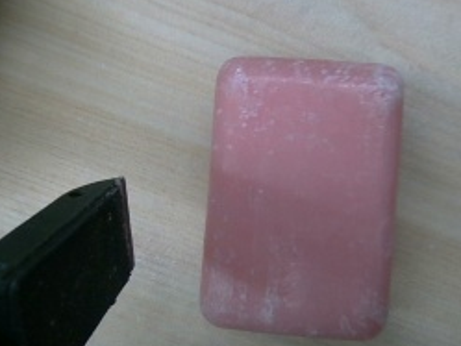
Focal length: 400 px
How wide is the pink soap bar located at x=300, y=217, for grasping purposes? Round it. Don't use digits.
Five centimetres.
How far away from the viewer does the pink soap bar located at x=300, y=217 sit? Round it. Don't use digits.
Eleven centimetres.
Work out how long the pink soap bar located at x=300, y=217 is. Round it. Don't use digits.
Seven centimetres.
